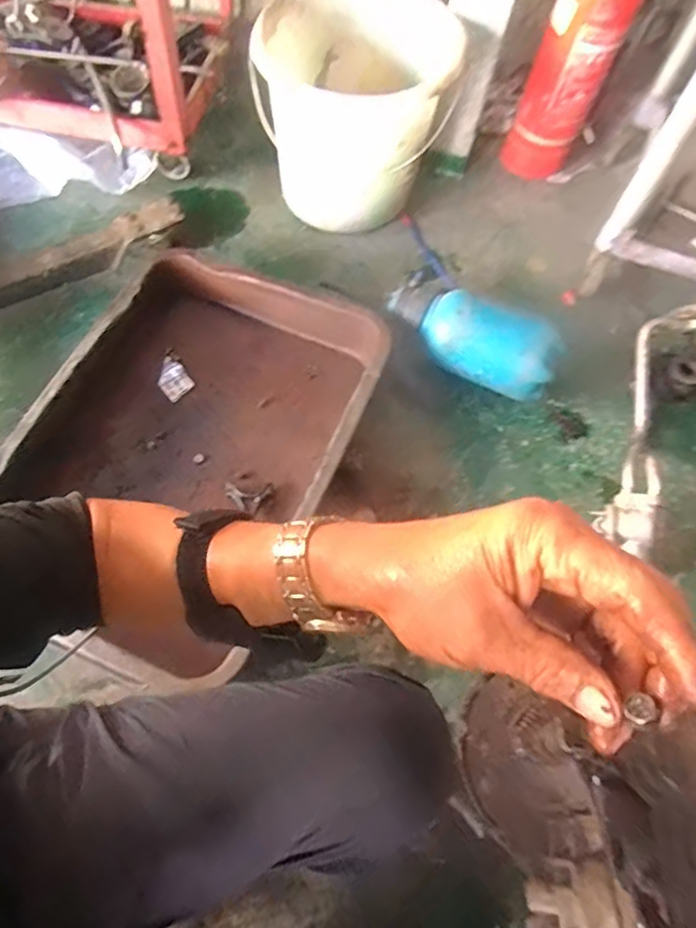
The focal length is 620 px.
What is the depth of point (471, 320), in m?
0.942
